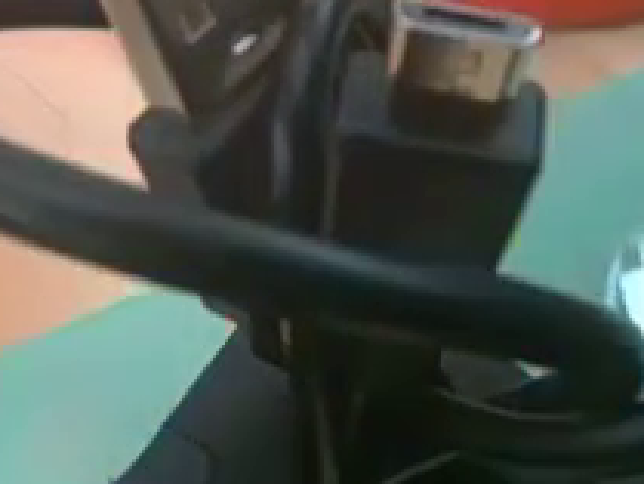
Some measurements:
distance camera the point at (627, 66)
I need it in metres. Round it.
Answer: 0.29
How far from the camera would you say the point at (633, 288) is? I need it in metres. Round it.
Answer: 0.25
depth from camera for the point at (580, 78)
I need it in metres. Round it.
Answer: 0.29
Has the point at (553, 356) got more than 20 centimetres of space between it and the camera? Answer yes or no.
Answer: no
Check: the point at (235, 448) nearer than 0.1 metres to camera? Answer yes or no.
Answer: yes
